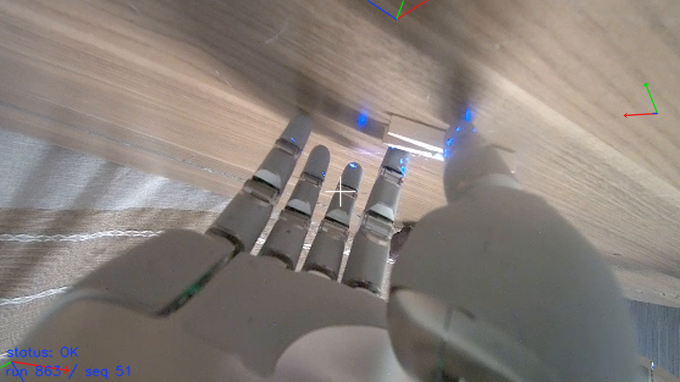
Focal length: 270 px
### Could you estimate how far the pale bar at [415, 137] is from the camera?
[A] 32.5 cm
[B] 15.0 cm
[B] 15.0 cm

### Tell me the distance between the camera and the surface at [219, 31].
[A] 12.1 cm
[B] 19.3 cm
[A] 12.1 cm

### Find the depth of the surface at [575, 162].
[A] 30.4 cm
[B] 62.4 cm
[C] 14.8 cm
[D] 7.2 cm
[C] 14.8 cm

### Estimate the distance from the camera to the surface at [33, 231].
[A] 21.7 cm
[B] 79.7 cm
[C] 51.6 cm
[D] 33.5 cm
[C] 51.6 cm

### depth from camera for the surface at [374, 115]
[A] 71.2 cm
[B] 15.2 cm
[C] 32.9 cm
[B] 15.2 cm

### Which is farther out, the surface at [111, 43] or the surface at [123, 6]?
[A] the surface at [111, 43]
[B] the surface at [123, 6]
[A] the surface at [111, 43]

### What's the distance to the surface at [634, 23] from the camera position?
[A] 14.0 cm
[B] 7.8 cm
[B] 7.8 cm

